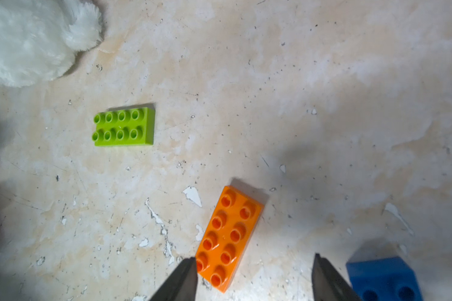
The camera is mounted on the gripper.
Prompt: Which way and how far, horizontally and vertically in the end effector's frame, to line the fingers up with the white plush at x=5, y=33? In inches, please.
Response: 7.4 inches left, 3.7 inches up

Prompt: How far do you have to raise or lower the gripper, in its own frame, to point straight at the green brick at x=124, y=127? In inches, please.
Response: 1.0 inches up

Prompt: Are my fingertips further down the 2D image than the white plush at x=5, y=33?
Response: yes

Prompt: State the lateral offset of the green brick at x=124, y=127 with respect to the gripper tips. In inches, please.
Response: 4.4 inches left

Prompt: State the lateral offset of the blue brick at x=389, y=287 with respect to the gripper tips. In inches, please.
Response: 2.8 inches right

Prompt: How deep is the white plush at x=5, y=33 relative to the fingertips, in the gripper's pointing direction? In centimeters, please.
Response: about 11.7 centimeters

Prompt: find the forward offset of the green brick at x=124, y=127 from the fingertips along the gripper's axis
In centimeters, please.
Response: about 11.2 centimeters

